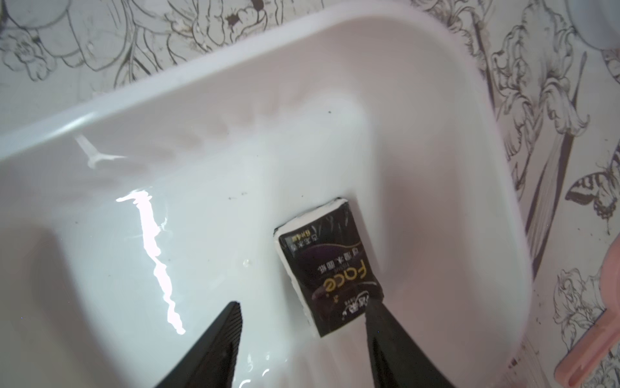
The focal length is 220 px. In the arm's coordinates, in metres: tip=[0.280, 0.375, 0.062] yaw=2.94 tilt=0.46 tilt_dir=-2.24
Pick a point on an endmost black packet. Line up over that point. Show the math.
Endmost black packet: at (319, 247)
Spot straight below the gripper: (295, 283)
Offset right in the picture: about 0.013 m
Offset up in the picture: about 0.019 m
Picture right, in the arm's axes = (cos(yaw), sin(yaw)) = (cos(2.94), sin(2.94)) = (-0.980, 0.200)
Picture up, in the arm's axes = (-sin(yaw), cos(yaw)) = (-0.200, -0.980)
Move = offset right * picture right + offset up * picture up = 0.013 * (-0.980, 0.200) + 0.019 * (-0.200, -0.980) = (-0.017, -0.016) m
Goal = tip + move = (0.280, 0.375) + (-0.017, -0.016) = (0.263, 0.359) m
Distance to move = sqrt((-0.017)^2 + (-0.016)^2) = 0.023 m
Lined up to begin with (within 0.02 m)? 0.023 >= 0.02, so no
